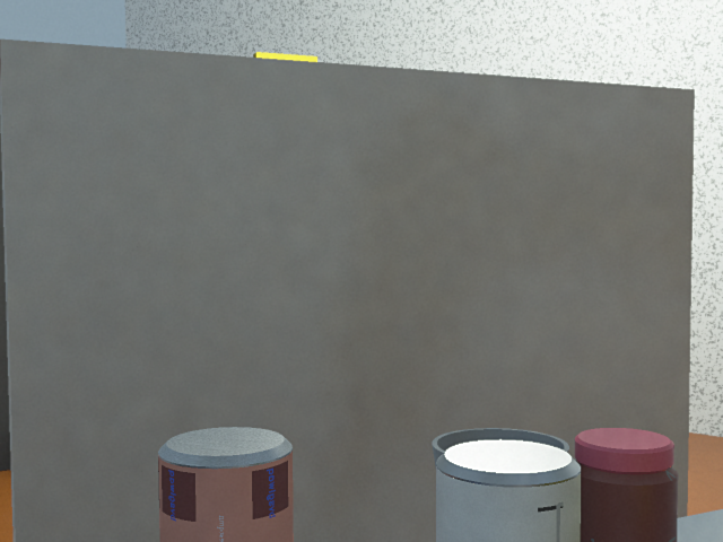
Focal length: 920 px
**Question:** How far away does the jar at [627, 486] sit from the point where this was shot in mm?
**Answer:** 538

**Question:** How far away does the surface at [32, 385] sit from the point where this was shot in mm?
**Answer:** 748

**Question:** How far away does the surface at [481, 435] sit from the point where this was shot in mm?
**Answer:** 615

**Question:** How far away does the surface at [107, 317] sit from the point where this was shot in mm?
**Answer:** 772

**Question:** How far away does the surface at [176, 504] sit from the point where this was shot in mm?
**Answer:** 432

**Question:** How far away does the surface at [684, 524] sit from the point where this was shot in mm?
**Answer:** 690

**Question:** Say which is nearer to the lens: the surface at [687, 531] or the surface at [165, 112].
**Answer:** surface at [687, 531]

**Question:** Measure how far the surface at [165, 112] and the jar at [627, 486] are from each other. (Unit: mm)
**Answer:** 482

